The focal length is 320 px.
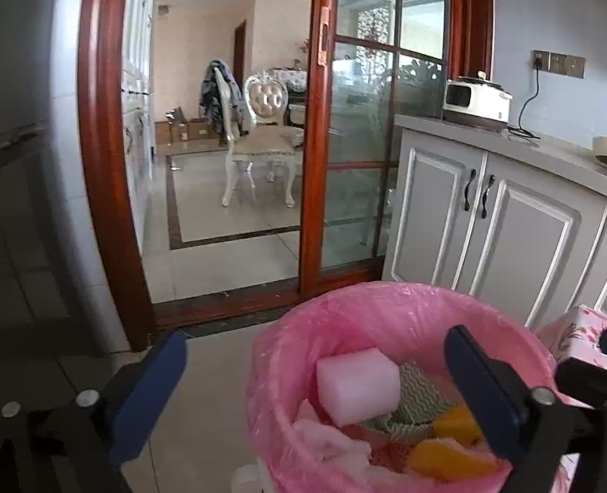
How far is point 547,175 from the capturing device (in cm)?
58.5

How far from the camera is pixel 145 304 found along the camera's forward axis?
1.067m

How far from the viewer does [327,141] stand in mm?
1088

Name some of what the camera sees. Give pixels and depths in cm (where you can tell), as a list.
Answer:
- pink bag [333, 487]: 13.8 cm
- red-framed sliding glass door [348, 134]
- yellow sponge [447, 463]: 17.6 cm
- white foam block [357, 386]: 27.0 cm

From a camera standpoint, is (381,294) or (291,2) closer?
(381,294)

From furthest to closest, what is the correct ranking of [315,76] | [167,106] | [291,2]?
[167,106] → [291,2] → [315,76]

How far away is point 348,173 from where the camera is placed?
1.264 metres

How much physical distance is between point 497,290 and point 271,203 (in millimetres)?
1924

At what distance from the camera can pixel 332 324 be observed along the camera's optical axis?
0.983 ft

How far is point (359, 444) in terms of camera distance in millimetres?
247

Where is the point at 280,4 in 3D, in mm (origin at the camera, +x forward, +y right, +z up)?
(3711, -371, 3543)

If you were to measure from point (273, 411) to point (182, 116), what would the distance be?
5.412 m

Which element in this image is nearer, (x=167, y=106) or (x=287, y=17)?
(x=287, y=17)

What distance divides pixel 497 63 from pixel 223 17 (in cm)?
473.4

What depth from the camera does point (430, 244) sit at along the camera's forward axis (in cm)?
103.1

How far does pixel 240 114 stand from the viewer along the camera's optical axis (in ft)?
7.491

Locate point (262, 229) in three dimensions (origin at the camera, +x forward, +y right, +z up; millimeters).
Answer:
(2051, -265, 111)

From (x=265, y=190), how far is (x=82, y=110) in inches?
84.03
